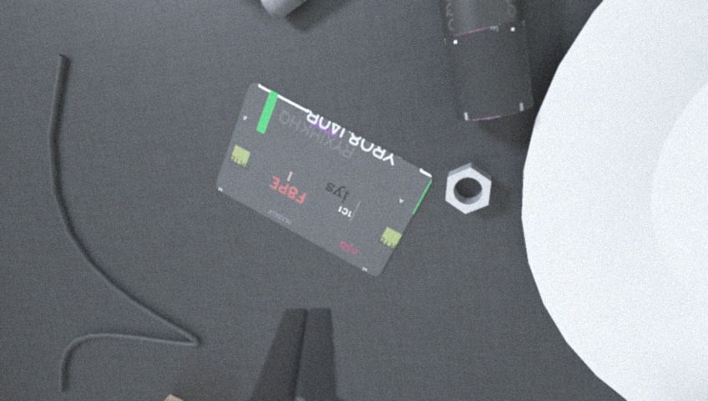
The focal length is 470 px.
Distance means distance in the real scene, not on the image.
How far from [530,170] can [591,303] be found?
0.187ft

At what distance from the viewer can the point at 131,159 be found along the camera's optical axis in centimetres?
22.5

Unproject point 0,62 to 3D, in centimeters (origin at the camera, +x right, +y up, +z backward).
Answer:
(-17.3, 6.8, -22.8)

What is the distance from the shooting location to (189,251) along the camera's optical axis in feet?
0.765

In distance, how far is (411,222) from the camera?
197 millimetres

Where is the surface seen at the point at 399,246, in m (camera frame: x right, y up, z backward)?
(0.020, -0.020, -0.202)

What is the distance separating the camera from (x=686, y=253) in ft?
0.552

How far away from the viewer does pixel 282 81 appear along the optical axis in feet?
0.633

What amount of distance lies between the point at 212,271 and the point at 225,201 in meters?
0.040

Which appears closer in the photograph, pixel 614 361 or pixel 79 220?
pixel 614 361

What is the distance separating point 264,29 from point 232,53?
18 mm

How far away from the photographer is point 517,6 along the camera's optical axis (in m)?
0.144

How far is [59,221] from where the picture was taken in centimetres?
25.0

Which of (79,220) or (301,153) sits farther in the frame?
(79,220)

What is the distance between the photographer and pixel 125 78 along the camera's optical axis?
21.2 centimetres

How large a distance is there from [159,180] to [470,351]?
165 mm

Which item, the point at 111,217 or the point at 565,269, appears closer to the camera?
the point at 565,269
